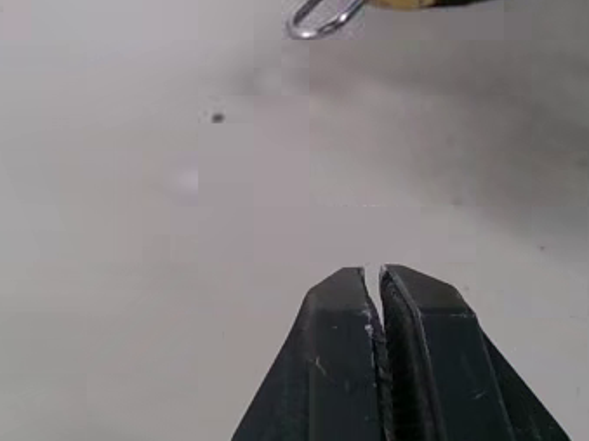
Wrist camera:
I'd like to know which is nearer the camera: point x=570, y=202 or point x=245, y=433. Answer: point x=245, y=433
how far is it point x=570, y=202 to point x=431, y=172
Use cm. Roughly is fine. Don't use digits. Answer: four centimetres
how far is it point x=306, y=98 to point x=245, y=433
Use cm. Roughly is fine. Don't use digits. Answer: fourteen centimetres
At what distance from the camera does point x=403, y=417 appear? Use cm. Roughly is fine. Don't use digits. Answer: seven centimetres
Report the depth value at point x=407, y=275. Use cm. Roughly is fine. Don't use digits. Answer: nine centimetres
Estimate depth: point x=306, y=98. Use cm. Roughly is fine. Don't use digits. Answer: nineteen centimetres
